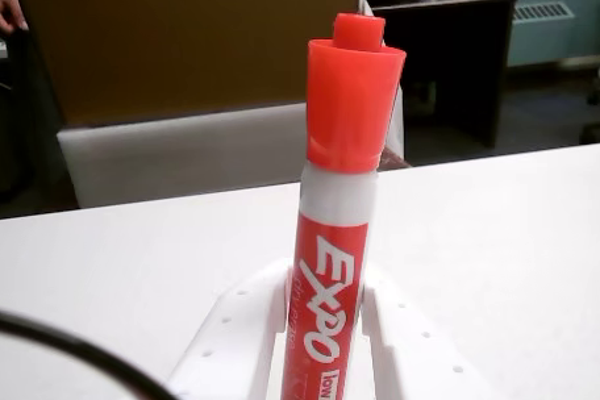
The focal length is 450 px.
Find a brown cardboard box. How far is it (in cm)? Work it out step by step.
Pixel: (170, 17)
Opposite edges: (30, 27), (355, 7)
Size in the image = sqrt((355 - 30)**2 + (27 - 7)**2) = 326 px
Real size ~ 38.0 cm
Distance from the camera = focal length * real size / size in the image = 450 * 38.0 / 326 = 52.5 cm
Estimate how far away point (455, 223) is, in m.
0.26
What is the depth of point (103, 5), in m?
0.52
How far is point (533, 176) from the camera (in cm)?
29.9
